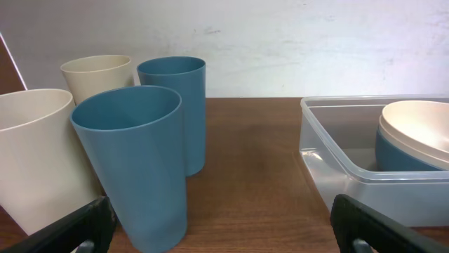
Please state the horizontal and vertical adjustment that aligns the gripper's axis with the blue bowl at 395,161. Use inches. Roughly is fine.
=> Go 9 in to the right and 4 in down.
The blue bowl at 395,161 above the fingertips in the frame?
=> Yes.
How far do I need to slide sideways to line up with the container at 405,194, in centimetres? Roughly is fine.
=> Roughly 19 cm to the right.
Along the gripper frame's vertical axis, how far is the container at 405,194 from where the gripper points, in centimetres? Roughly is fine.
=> You'd move 9 cm down.
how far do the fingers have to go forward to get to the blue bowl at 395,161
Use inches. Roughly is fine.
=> 7 in along the approach axis.
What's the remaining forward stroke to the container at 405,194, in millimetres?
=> Around 108 mm forward.
